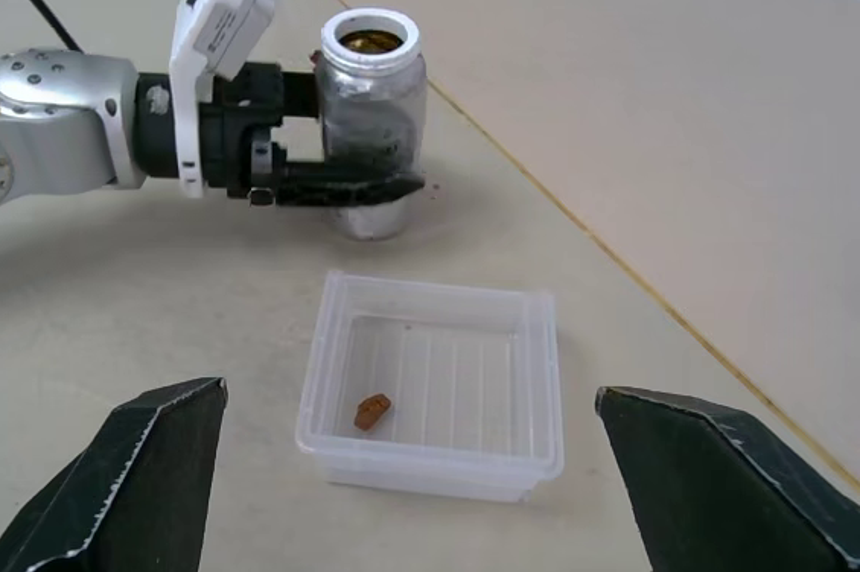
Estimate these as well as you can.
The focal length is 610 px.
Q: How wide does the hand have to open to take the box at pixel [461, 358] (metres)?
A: about 0.112 metres
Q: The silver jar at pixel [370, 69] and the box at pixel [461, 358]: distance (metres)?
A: about 0.146 metres
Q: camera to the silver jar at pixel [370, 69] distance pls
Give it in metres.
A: about 0.281 metres
